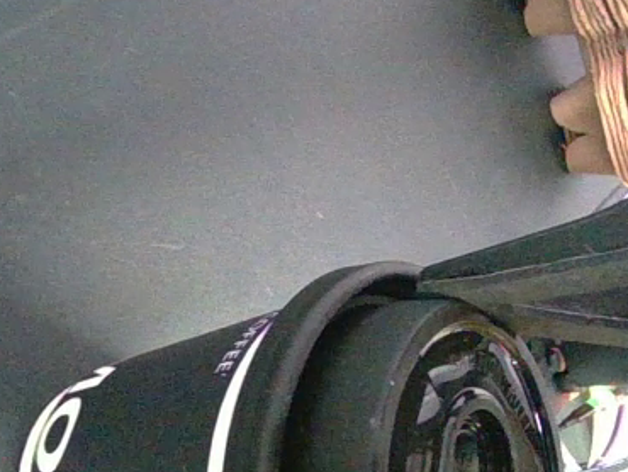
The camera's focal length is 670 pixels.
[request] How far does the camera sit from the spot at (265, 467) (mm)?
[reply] 94 millimeters
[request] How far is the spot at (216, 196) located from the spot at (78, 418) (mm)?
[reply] 112 millimeters
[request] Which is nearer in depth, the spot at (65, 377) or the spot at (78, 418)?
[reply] the spot at (78, 418)
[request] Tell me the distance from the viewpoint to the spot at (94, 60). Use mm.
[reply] 215 millimeters
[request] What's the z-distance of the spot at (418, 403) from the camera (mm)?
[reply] 109 millimeters
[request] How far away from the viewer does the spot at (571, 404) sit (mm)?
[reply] 447 millimeters
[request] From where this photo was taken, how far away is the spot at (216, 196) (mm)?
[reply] 245 millimeters
